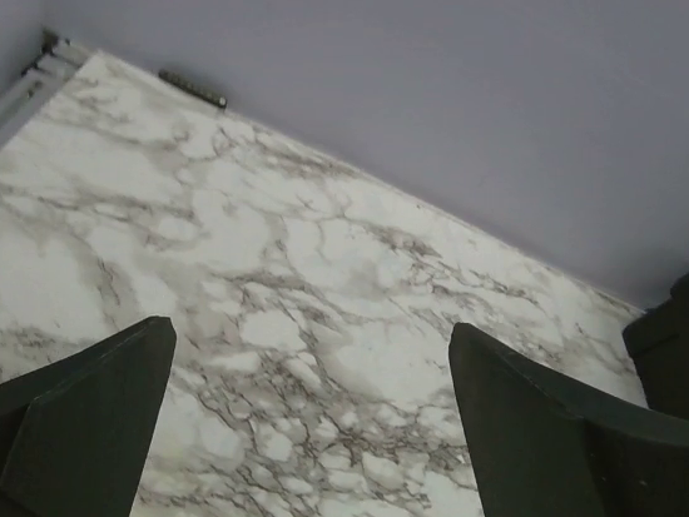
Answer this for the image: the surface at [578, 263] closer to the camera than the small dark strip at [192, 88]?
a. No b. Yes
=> a
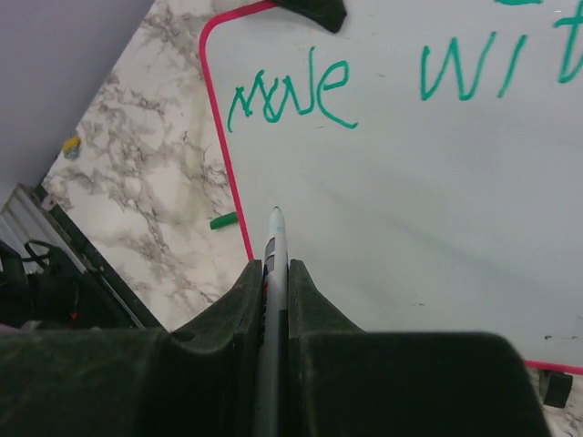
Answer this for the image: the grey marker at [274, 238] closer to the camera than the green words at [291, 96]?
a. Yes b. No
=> a
